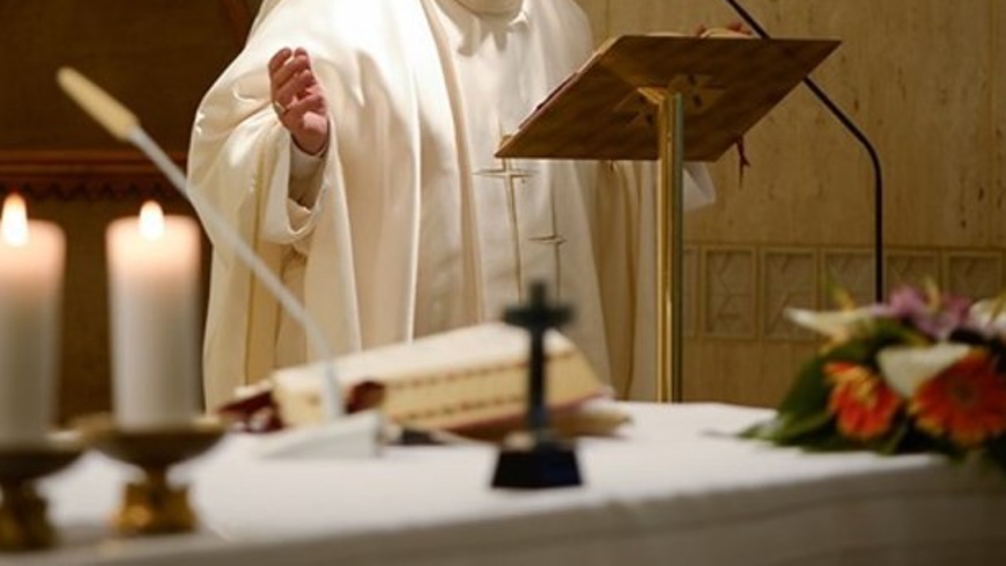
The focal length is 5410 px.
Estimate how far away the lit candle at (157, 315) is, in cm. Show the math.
Edge pixels: (152, 202), (152, 426)
Physical size ≈ 22.0 cm
Size in pixels = 426 − 202 = 224 px
Distance = focal length × physical size ÷ size in pixels = 5410 × 22.0 ÷ 224 = 531.3 cm
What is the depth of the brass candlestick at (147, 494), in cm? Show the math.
Edge pixels: (74, 428), (225, 428)
Physical size ≈ 15.0 cm
Size in pixels = 225 − 74 = 151 px
Distance = focal length × physical size ÷ size in pixels = 5410 × 15.0 ÷ 151 = 537.4 cm
